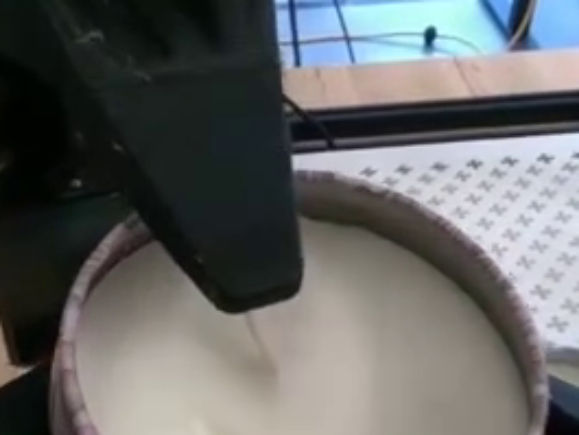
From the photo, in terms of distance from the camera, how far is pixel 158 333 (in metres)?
0.090

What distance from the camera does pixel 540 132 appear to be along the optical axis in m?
0.612

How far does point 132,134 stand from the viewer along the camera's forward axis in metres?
0.094

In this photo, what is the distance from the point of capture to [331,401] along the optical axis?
87 millimetres

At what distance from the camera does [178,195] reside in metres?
0.092

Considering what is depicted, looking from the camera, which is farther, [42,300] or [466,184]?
[466,184]

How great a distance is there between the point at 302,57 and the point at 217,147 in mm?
2523

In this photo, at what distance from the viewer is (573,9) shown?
2822 millimetres

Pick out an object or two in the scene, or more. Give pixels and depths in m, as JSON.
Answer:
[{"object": "patterned holder", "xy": [289, 398], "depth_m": 0.087}]

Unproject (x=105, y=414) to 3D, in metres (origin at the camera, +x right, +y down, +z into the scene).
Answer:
(-0.022, 0.023, 0.081)

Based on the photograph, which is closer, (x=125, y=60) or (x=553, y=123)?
(x=125, y=60)

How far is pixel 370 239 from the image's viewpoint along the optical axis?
100 millimetres

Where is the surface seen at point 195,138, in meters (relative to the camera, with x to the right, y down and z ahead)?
(-0.013, -0.011, 0.096)

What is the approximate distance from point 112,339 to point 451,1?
2980 mm

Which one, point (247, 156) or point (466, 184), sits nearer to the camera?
point (247, 156)

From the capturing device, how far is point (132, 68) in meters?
0.099

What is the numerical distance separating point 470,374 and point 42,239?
0.337 ft

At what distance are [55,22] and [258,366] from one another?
5.5 cm
